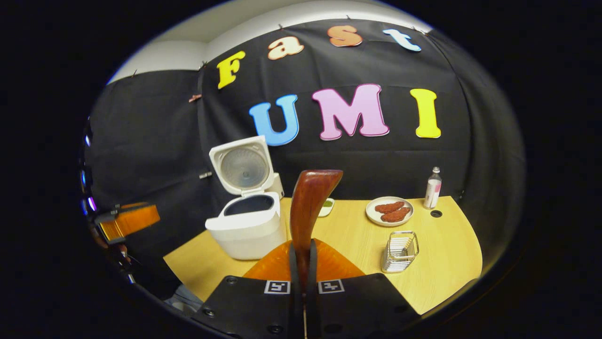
Estimate the distance between the camera and the point at [362, 243]. Answer in centimeters. A rough figure will do.
42 centimeters

Assess if the point at [313, 184] is at a larger distance from the camera than the point at [337, 84].
No

The point at [360, 231] and the wooden spoon at [308, 207]: distance, in centimeters? A rough figure will do.
48 centimeters

